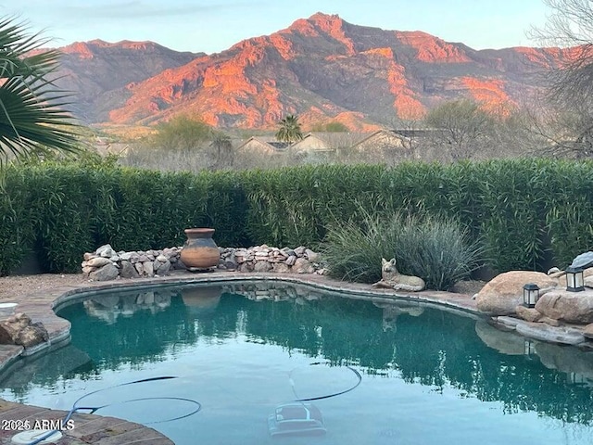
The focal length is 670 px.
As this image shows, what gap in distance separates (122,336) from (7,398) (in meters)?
2.43

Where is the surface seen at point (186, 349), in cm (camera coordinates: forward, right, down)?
(675, -111, 127)

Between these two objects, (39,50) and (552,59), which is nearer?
(39,50)

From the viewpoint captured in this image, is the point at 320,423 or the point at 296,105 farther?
the point at 296,105

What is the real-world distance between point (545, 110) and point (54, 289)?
50.8 feet

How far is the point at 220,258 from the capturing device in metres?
12.2

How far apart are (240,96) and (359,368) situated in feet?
240

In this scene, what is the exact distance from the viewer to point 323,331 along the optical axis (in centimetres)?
763

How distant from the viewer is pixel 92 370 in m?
5.93

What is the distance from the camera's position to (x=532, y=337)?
6828 millimetres

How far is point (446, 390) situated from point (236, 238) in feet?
28.5

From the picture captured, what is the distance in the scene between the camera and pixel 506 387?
5.40m

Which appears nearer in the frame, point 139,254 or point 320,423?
point 320,423

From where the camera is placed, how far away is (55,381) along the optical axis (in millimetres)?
5520

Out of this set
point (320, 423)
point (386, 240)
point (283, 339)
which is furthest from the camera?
point (386, 240)

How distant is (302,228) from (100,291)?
3932mm

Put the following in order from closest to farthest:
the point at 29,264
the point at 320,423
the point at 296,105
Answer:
the point at 320,423, the point at 29,264, the point at 296,105

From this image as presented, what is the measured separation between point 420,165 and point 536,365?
17.6ft

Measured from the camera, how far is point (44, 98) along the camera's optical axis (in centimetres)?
521

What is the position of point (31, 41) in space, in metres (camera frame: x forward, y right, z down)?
(5.21, -2.06, -1.41)

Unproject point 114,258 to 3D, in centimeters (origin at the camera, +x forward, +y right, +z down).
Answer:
(1092, -297, 58)

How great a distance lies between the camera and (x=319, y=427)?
4414mm

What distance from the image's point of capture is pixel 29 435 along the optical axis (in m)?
3.68
